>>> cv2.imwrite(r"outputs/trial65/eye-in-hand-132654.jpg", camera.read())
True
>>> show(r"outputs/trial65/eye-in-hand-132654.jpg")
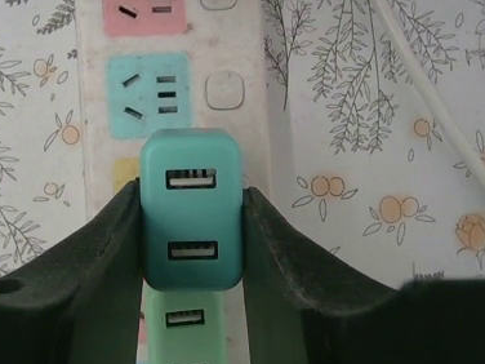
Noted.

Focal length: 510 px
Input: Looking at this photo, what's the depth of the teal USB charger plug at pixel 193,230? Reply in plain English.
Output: Somewhere near 12.9 centimeters.
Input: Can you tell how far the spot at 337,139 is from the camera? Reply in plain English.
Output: Estimated at 24.9 centimeters.
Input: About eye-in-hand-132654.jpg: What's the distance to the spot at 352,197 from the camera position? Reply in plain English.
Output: It's roughly 25.3 centimeters from the lens.
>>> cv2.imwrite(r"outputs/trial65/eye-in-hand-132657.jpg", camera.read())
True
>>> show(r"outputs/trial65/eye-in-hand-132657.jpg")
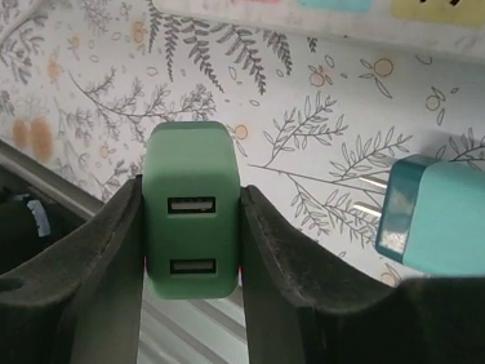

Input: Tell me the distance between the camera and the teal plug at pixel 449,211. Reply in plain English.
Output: 19.1 centimeters.
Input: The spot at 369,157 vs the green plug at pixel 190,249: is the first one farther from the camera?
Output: Yes
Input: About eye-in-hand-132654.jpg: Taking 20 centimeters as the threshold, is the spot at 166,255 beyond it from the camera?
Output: No
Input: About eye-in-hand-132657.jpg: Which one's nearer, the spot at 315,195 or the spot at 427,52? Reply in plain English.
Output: That's the spot at 427,52.
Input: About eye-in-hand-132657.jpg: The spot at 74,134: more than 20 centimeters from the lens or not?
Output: Yes
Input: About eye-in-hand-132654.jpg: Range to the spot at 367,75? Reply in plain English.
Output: Approximately 24.9 centimeters.
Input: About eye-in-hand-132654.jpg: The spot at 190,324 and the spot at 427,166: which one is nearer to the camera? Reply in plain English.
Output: The spot at 190,324, it seems.
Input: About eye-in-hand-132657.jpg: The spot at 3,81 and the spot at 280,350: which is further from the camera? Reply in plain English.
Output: Farther: the spot at 3,81
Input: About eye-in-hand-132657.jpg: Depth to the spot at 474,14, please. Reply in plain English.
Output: 17.0 centimeters or so.
